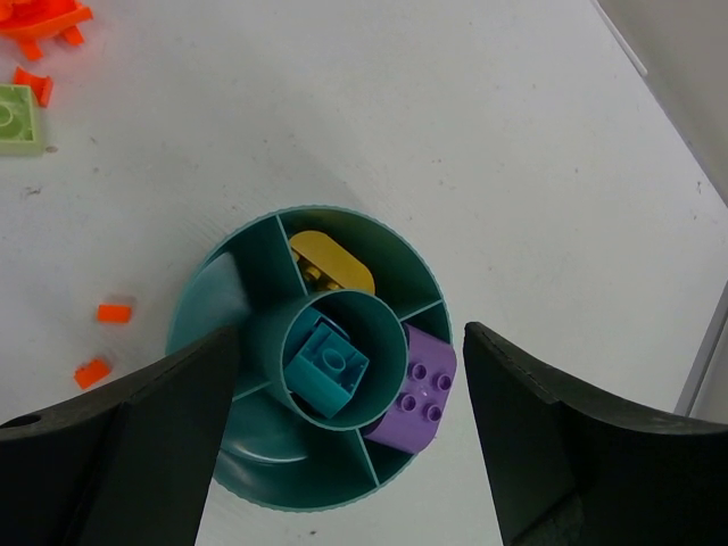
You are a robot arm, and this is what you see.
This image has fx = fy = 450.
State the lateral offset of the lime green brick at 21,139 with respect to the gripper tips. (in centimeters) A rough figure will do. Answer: left 18 cm
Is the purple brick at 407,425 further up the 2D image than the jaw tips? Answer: no
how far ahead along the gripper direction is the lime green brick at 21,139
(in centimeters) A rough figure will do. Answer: 13 cm
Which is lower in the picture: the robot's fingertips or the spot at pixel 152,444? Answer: the spot at pixel 152,444
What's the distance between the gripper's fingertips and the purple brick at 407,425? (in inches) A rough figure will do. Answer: 4 in
